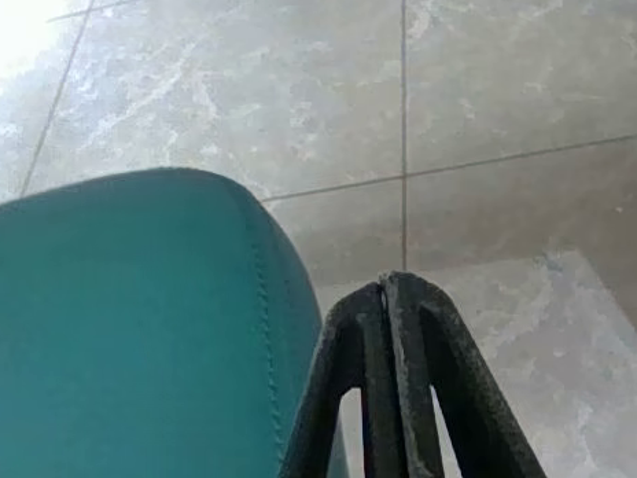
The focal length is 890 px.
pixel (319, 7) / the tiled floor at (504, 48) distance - 0.35 metres
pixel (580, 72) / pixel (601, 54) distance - 0.04 metres
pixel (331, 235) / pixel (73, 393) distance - 0.89 metres
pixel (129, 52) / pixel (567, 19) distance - 0.73 metres
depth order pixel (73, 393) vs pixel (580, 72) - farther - pixel (580, 72)
